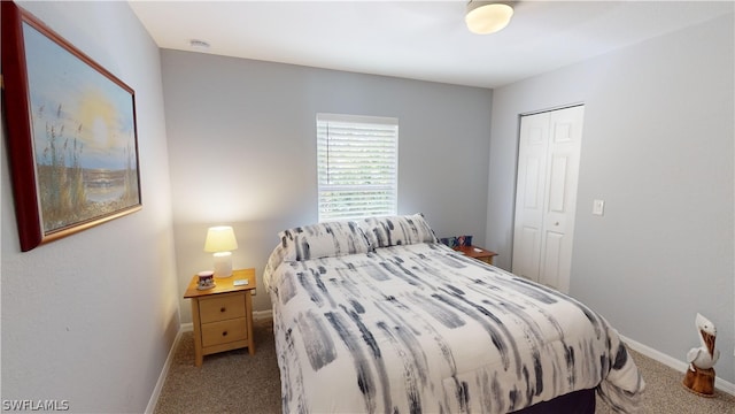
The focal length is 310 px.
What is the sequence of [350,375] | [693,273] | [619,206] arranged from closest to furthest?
[350,375]
[693,273]
[619,206]

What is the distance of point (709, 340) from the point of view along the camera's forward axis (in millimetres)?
1906

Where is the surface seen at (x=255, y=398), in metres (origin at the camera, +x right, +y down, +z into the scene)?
(-0.68, 1.16, 1.90)

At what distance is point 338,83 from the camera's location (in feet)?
9.89

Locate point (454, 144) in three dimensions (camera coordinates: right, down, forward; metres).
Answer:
(0.99, -0.72, 3.58)

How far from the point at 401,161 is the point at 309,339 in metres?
2.33

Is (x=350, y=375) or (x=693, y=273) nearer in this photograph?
(x=350, y=375)

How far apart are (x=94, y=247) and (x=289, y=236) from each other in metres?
1.40

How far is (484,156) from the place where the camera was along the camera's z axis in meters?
3.75

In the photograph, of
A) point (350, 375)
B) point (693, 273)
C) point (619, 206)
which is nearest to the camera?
point (350, 375)

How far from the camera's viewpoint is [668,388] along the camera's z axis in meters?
2.01

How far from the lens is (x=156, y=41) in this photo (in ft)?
7.68

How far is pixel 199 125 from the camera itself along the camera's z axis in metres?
2.62

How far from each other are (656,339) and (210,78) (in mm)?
4030

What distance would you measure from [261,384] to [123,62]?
6.71 feet

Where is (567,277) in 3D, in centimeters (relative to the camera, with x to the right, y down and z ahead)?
(190, 67, 296)

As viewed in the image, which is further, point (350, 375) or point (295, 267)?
point (295, 267)

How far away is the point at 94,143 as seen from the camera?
1232 millimetres

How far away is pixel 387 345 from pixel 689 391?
2.15m

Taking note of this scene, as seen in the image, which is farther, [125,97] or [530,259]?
[530,259]

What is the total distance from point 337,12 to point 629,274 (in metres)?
2.89

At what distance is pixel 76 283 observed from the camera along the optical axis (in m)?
1.11

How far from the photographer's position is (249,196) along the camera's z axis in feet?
9.25
